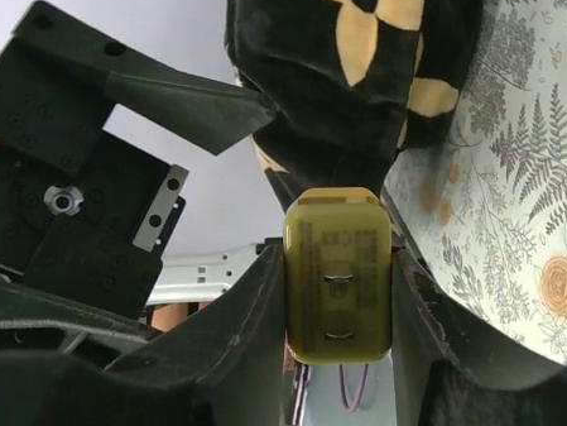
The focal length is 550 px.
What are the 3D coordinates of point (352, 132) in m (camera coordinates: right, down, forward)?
(0.061, -0.070, 0.468)

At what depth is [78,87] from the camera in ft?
0.82

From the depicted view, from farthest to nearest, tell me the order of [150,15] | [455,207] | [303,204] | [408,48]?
[150,15] > [455,207] > [408,48] > [303,204]

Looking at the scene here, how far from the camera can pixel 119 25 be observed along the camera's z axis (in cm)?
71.6

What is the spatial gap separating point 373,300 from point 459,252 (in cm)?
37.6

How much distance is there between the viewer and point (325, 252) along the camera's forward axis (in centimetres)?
13.3

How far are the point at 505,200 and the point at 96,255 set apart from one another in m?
0.31

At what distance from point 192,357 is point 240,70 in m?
0.45

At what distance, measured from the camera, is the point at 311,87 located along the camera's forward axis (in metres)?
0.47

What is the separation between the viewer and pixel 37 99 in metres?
0.24

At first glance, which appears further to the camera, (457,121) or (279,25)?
(457,121)

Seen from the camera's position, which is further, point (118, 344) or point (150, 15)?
point (150, 15)

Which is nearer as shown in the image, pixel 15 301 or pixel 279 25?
pixel 15 301

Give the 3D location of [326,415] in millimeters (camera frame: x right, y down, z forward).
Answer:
(69, 314, 859)

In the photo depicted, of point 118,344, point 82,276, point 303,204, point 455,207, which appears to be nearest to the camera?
point 303,204

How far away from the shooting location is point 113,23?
713 mm

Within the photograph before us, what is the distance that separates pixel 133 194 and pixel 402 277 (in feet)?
0.58

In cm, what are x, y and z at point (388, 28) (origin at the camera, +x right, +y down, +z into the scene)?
(8.4, -14.7, 42.2)

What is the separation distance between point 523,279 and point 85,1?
0.61 m

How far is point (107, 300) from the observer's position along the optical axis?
249 mm

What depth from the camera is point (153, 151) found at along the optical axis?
0.82 m

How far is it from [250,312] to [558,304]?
32.4cm

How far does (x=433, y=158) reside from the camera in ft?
1.77
